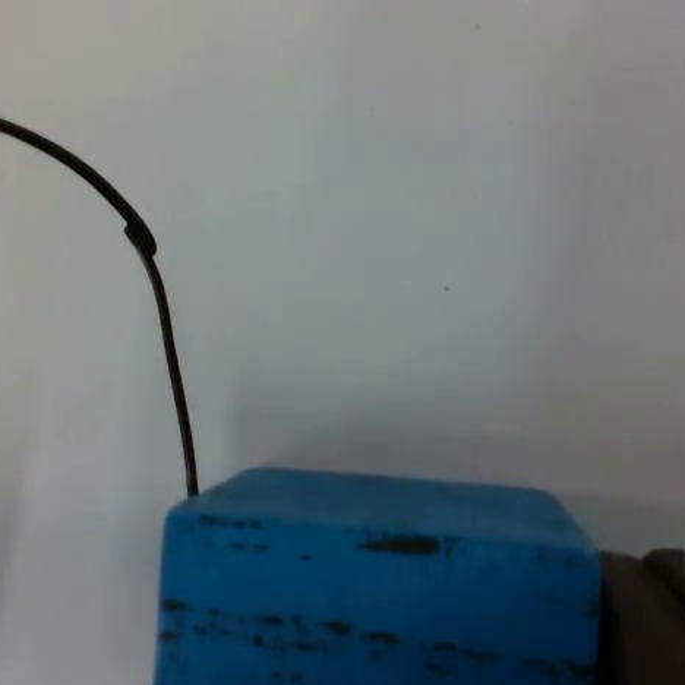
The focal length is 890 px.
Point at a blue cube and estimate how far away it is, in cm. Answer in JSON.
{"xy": [376, 600], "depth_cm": 10.4}
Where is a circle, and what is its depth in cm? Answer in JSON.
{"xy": [155, 278], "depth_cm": 16.3}
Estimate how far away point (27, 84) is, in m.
0.17
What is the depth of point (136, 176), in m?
0.17
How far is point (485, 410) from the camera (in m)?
0.15
